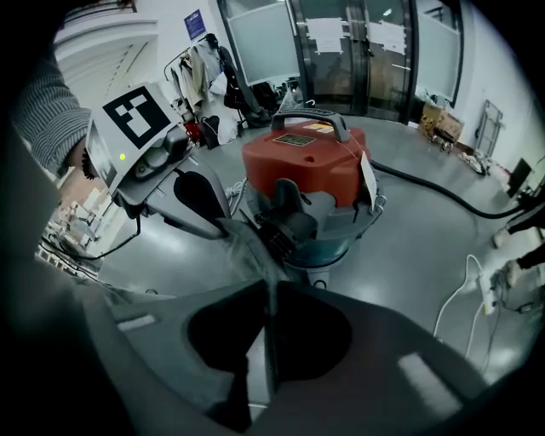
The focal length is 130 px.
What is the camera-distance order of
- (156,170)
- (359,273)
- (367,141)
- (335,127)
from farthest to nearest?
(367,141) → (359,273) → (335,127) → (156,170)

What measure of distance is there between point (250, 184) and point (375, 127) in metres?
2.014

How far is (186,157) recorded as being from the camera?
0.141 metres

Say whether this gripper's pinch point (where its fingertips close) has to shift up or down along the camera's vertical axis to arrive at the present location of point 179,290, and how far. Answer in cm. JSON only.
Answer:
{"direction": "down", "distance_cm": 31.2}

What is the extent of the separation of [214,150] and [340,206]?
1.888 meters

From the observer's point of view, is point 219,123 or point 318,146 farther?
point 219,123

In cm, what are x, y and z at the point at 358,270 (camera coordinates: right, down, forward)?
(33.4, 20.7, 42.4)

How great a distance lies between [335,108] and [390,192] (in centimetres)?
185.0

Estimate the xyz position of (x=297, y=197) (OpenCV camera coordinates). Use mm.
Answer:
(30, -23, 152)

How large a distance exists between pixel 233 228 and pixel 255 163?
0.098 meters

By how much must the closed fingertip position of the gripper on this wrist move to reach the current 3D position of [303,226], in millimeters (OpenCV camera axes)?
(45, -42, 51)

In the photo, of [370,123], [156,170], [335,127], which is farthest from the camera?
[370,123]

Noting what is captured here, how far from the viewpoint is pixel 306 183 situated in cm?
14.7

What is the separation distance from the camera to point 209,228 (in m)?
0.151

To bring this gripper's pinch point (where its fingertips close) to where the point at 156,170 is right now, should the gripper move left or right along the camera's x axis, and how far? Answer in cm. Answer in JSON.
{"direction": "left", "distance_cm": 11.8}

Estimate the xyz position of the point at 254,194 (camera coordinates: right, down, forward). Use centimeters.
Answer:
(-3.3, -4.0, 22.3)

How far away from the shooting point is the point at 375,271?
1.321ft

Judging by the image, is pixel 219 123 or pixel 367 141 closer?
pixel 367 141

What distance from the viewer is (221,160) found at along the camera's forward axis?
1.266 metres

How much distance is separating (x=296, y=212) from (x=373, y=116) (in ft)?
8.440

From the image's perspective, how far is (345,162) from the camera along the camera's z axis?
0.146m

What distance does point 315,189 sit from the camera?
0.493ft

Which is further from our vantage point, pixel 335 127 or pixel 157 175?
pixel 335 127

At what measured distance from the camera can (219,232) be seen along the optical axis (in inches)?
6.34

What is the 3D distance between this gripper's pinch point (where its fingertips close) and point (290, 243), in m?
0.056

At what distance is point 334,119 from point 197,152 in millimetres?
2228

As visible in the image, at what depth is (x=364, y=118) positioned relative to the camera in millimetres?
1415
